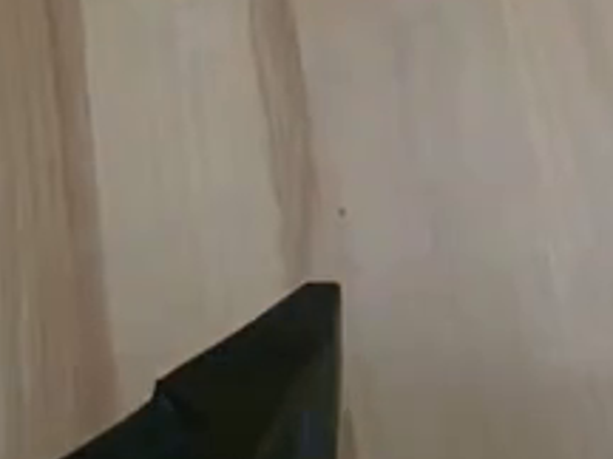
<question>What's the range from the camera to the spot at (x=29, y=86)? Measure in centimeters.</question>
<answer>20.7 cm.</answer>
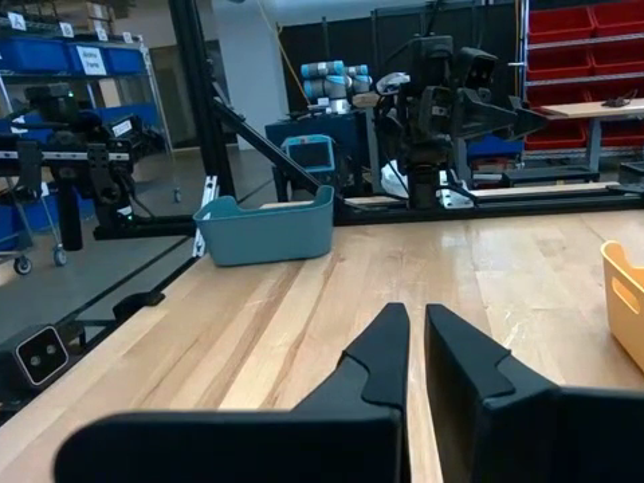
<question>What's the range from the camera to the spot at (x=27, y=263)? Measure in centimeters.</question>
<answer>326.0 cm.</answer>
